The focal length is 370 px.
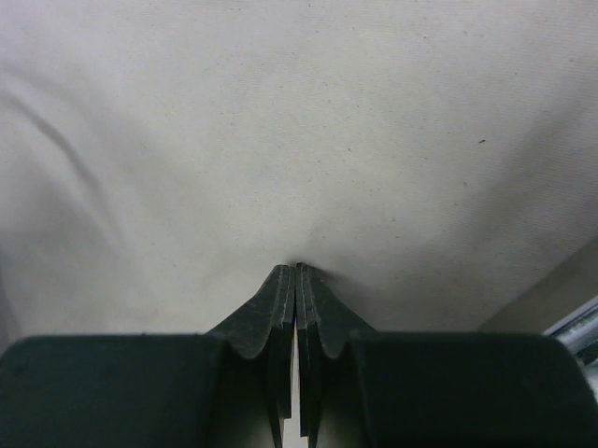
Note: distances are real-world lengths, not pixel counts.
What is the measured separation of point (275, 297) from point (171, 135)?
8.6 cm

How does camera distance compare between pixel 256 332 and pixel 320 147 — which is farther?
pixel 320 147

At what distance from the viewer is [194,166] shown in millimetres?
150

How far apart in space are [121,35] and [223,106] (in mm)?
55

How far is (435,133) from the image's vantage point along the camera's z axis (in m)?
0.107

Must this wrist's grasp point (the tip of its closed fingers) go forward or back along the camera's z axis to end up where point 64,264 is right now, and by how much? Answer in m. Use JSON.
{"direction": "forward", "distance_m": 0.055}

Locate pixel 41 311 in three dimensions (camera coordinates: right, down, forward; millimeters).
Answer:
(-155, 52, 225)

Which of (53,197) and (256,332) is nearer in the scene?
(256,332)

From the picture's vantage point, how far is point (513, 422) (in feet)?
0.095

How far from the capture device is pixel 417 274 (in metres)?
0.120

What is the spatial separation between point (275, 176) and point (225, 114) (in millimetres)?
30

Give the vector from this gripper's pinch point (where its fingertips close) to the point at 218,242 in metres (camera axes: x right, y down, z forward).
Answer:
(-0.030, -0.012, 0.005)

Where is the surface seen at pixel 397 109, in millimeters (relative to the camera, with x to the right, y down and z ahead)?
(30, -34, 110)

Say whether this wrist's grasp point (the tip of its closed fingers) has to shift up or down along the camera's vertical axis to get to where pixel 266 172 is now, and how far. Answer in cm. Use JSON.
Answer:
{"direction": "up", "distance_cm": 3.8}

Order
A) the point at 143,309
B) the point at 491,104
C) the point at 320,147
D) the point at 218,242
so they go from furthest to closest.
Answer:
the point at 143,309
the point at 218,242
the point at 320,147
the point at 491,104

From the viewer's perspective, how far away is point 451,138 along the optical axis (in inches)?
4.15

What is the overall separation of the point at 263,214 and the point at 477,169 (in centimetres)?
7.5

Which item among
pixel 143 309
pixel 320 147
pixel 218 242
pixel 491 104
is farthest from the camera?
pixel 143 309

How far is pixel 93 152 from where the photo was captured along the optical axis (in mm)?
172

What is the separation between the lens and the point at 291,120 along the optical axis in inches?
4.95

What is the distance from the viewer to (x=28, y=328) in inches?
9.30

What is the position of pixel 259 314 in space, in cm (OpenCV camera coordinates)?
(-0.9, 2.2, 9.1)

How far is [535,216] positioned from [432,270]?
1.29 inches

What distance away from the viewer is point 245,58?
0.127m

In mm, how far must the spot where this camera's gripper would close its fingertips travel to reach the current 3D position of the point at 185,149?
65

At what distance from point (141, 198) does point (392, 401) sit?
16.0 centimetres
